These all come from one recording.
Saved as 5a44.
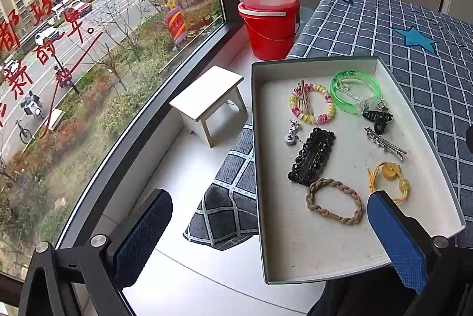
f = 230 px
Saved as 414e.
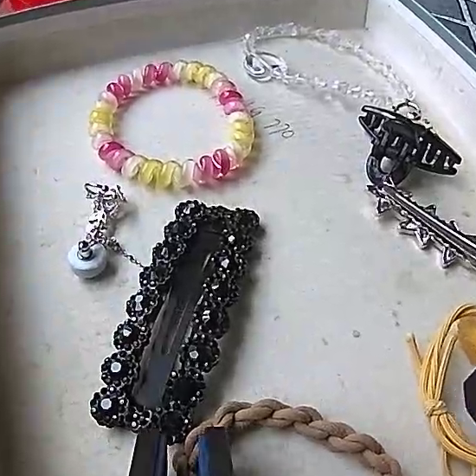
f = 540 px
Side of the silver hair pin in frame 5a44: right.
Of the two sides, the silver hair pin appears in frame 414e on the left.
